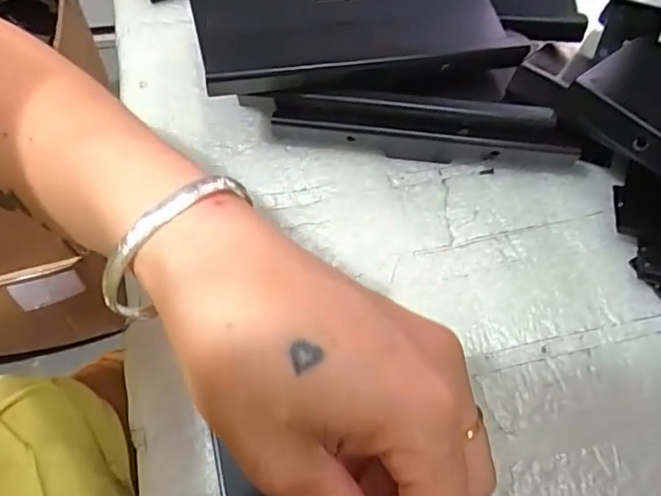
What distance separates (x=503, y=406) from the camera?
0.254 metres

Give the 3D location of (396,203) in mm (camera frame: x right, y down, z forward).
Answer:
(37, -25, 306)

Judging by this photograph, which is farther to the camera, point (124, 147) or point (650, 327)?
point (650, 327)

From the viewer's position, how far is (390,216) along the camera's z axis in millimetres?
301

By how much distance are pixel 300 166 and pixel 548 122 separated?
0.444ft

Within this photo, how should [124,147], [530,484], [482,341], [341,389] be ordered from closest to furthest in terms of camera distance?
[341,389]
[124,147]
[530,484]
[482,341]

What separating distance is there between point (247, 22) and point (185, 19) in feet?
0.308

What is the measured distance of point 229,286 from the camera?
0.481 ft

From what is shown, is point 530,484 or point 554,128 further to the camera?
point 554,128

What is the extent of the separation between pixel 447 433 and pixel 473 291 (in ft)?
0.493

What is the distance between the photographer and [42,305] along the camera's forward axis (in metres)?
0.903

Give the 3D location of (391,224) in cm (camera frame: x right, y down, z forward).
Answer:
(3.3, -1.3, 29.9)

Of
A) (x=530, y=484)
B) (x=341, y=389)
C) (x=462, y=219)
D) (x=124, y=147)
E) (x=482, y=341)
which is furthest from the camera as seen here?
(x=462, y=219)

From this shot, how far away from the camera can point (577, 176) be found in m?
0.317

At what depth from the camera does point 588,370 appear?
26.3 cm

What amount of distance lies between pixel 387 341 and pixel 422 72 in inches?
7.37

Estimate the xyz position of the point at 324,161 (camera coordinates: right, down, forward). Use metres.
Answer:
(-0.003, -0.050, 0.319)

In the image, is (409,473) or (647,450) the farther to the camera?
(647,450)

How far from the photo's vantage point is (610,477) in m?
0.241

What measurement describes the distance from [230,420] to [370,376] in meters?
0.039

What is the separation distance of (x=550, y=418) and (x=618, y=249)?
103 millimetres

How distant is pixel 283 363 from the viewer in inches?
5.52

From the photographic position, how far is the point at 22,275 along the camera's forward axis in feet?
2.791
